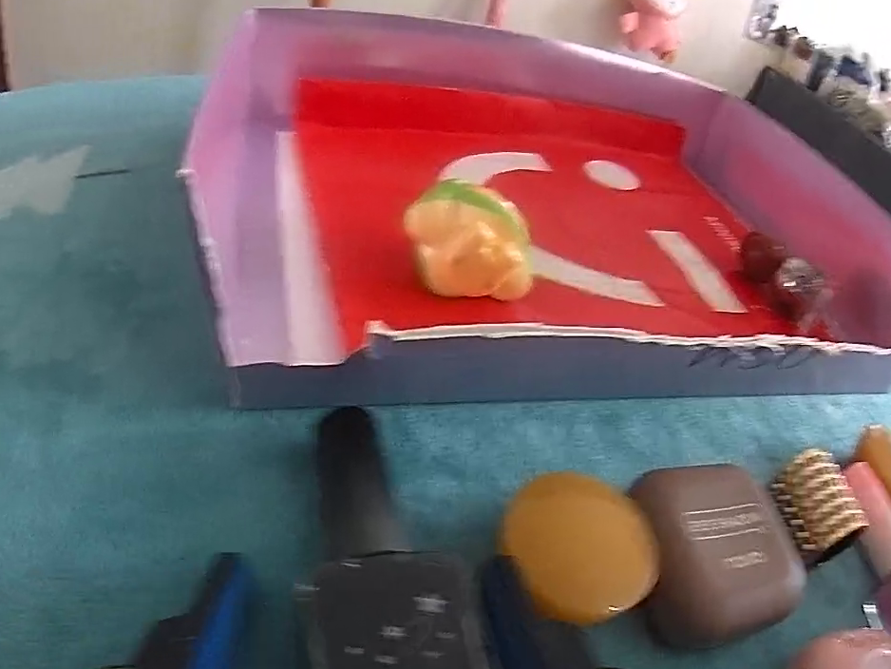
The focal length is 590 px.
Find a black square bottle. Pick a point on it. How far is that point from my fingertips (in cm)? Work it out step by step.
Where the fingertips would meet: pixel (359, 574), depth ≈ 13.1 cm
Black square bottle: pixel (390, 638), depth ≈ 10.0 cm
Forward = object depth − fingertip depth = 10.0 − 13.1 = -3.1 cm
Right of the fingertips ≈ 0.6 cm
Down from the fingertips ≈ 0.4 cm
Distance = √(forward² + right² + down²) = √((-3.1)² + 0.6² + 0.4²) = 3.2 cm
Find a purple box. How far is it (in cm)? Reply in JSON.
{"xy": [566, 376], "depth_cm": 15.2}
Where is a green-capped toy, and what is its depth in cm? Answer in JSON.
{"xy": [466, 248], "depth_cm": 17.0}
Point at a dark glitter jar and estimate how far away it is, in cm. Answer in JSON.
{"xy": [789, 281], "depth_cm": 21.2}
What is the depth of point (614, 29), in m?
1.03
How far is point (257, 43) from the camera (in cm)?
25.6
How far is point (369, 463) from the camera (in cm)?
13.2
